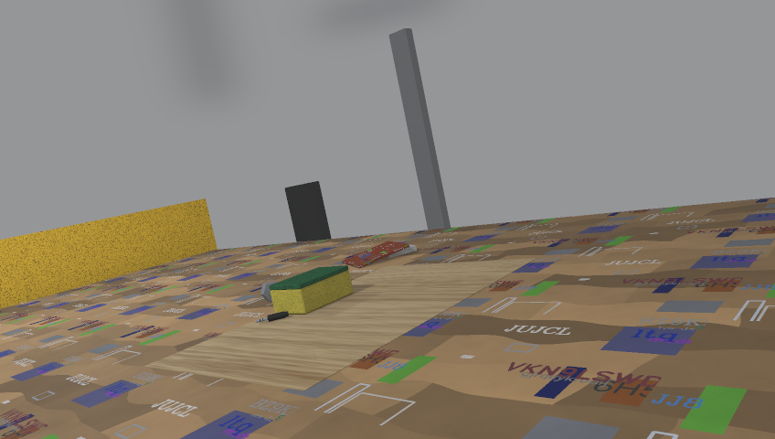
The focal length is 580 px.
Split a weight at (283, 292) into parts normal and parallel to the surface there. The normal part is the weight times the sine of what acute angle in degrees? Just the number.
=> 1
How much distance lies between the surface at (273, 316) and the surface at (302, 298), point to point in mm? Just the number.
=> 41
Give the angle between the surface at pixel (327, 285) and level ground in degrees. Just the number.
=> 89
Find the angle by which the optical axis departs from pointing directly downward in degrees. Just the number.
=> 85
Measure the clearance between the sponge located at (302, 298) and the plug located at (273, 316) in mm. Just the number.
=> 5
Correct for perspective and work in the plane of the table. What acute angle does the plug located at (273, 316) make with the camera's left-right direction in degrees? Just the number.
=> 10
